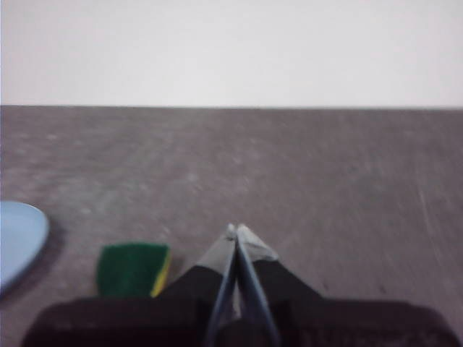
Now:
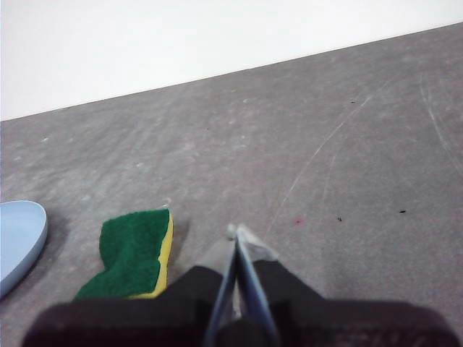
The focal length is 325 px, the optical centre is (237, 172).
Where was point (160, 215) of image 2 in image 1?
[159, 251]
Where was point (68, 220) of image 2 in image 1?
[65, 232]
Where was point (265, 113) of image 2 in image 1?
[271, 159]
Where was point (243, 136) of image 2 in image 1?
[246, 178]
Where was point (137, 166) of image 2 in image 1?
[141, 188]
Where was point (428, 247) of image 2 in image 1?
hidden
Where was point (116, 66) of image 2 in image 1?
[134, 79]
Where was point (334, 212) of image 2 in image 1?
[322, 279]
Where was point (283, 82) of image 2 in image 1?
[291, 129]
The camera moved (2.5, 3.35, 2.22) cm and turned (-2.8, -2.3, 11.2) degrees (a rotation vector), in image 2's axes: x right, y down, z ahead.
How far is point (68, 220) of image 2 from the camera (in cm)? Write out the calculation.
Same point in image 1: (65, 232)
Lens distortion: small
Without the rotation = (65, 232) rotated by (2.8, 2.3, -11.2) degrees = (96, 245)
Shift in x = 96 − 68 = 28 px
Pixels from centre = 96 − 237 = -141 px
Depth = (focal length × move right − pixels from centre × move ahead) ÷ shift = (325 × 2.5 − (-141) × 2.22) ÷ 28 = (812.5 − (-313.02)) ÷ 28 = 1125.52 ÷ 28 = 40.2 cm
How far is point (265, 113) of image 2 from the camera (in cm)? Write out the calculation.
Same point in image 1: (271, 159)
Lens distortion: small
Without the rotation = (271, 159) rotated by (2.8, 2.3, -11.2) degrees = (280, 135)
Shift in y = 135 − 113 = 22 px
Pixels from centre = 135 − 172 = -37 px
Depth = (focal length × move down − pixels from centre × move ahead) ÷ shift = (325 × 3.35 − (-37) × 2.22) ÷ 22 = (1088.75 − (-82.14)) ÷ 22 = 1170.89 ÷ 22 = 53.2 cm
